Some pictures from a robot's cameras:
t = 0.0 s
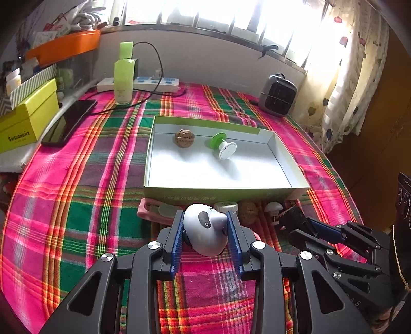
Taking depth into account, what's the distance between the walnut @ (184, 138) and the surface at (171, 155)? A string stretched from the walnut @ (184, 138) to the surface at (171, 155) would measure 0.032m.
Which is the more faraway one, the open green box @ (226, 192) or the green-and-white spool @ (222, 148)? Depth comparison of the open green box @ (226, 192) and the green-and-white spool @ (222, 148): the farther is the green-and-white spool.
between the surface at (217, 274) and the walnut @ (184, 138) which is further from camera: Of the surface at (217, 274) and the walnut @ (184, 138), the more distant from the viewpoint is the walnut @ (184, 138).
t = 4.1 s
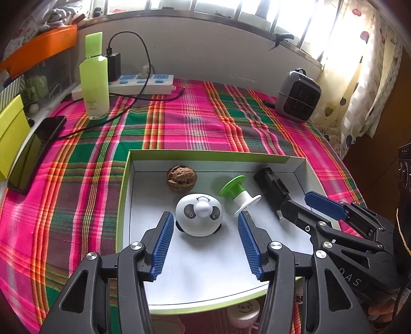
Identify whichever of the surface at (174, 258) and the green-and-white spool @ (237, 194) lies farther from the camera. Checking the surface at (174, 258) against the green-and-white spool @ (237, 194), the farther from the camera turns out to be the green-and-white spool @ (237, 194).
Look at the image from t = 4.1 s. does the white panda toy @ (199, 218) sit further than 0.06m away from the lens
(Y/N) Y
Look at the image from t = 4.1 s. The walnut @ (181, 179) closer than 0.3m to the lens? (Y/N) Y
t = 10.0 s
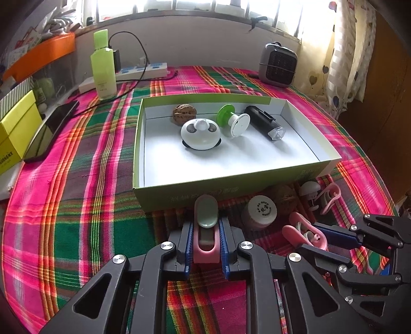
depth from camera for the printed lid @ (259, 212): Measured from the camera, the printed lid @ (259, 212) is 0.117m away.
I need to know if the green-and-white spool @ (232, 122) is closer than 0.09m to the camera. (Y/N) N
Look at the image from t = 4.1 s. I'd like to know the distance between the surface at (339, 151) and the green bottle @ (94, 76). Measured point to point, the surface at (339, 151) and the green bottle @ (94, 76) are 0.782m apart.
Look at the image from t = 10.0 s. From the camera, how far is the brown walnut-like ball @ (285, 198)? The brown walnut-like ball @ (285, 198) has a depth from the camera of 0.122m.
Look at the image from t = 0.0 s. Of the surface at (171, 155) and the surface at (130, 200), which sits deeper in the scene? Of the surface at (171, 155) and the surface at (130, 200), the camera is farther from the surface at (171, 155).
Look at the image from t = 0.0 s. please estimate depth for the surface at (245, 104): The surface at (245, 104) sits 0.475m from the camera.
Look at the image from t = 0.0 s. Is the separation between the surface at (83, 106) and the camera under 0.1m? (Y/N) N
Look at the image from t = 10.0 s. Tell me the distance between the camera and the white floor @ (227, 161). The distance between the lens and the white floor @ (227, 161) is 0.170m.
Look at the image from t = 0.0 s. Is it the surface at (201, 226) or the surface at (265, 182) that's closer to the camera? Of the surface at (201, 226) and the surface at (265, 182), the one in front from the camera's view is the surface at (201, 226).
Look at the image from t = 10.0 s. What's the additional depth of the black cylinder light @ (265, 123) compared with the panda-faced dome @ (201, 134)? Subtracting the depth of the panda-faced dome @ (201, 134) from that of the black cylinder light @ (265, 123) gives 0.030m.
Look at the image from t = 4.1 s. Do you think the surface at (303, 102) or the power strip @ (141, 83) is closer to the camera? From the camera's viewpoint, the closer of the surface at (303, 102) and the power strip @ (141, 83) is the power strip @ (141, 83).
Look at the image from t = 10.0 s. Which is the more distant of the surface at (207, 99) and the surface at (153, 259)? Of the surface at (207, 99) and the surface at (153, 259), the more distant from the viewpoint is the surface at (207, 99).
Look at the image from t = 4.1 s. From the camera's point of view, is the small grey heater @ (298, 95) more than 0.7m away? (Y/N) N
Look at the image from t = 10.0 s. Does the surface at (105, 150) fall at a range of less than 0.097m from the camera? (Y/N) N
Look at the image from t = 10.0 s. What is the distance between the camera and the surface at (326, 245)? Measured from the camera, the surface at (326, 245) is 0.099m away.
